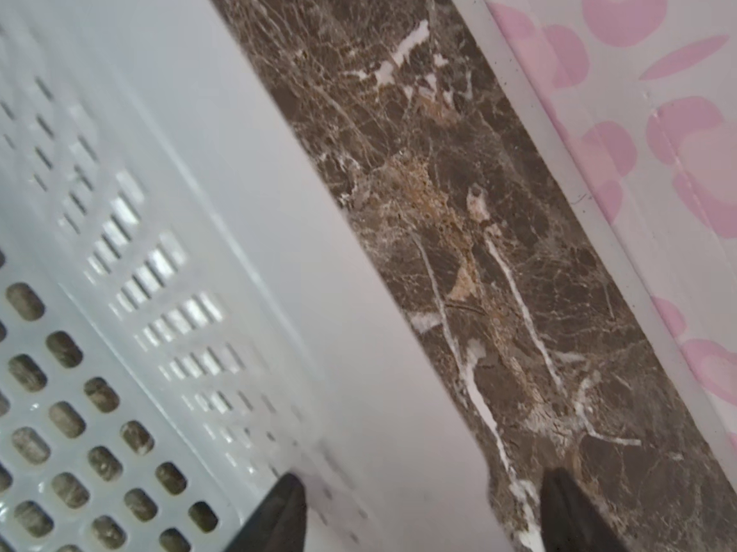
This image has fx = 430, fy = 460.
Operator: How far does the spot at pixel x=701, y=400 lie from the point of view of this shot?
Robot: 259 mm
Operator: At what distance from the camera does the spot at pixel x=362, y=97 appear?
Robot: 175 mm
Operator: What depth does the camera see the spot at pixel x=33, y=534 at?
Robot: 135 mm
